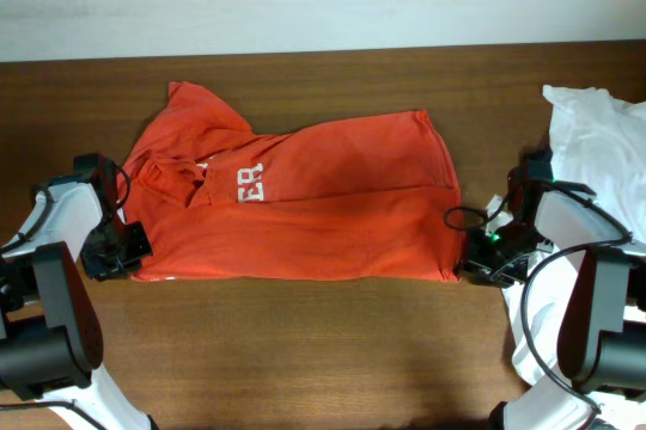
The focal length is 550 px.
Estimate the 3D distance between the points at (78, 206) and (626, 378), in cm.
58.2
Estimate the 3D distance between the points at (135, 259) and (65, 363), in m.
0.352
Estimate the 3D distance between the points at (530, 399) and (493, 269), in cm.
23.2
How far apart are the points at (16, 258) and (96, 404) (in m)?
0.171
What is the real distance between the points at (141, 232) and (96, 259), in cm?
7.9
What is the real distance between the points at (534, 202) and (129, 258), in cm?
58.2
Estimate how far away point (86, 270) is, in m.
0.823
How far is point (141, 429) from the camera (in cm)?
66.3
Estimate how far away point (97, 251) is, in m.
0.788
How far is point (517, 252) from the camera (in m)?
0.797
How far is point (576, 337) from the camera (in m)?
0.506
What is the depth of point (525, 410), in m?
0.646
